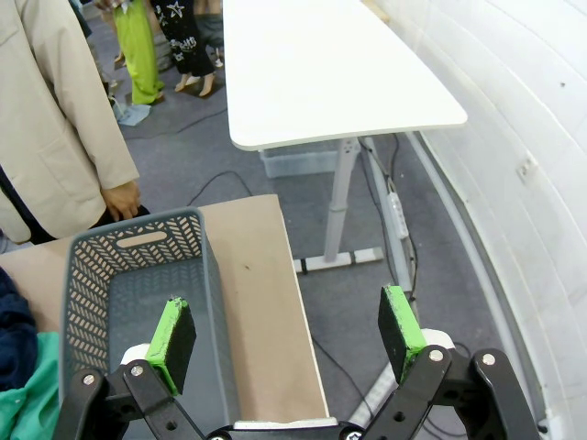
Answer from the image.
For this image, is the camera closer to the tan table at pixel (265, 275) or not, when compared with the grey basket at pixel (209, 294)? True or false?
false
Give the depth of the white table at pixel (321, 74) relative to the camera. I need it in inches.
33.0 in
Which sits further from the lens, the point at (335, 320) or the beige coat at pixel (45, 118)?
the point at (335, 320)
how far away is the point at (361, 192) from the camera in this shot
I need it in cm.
173.6 cm
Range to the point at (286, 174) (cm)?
181.8 cm
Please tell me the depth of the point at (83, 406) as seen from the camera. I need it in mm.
69 mm
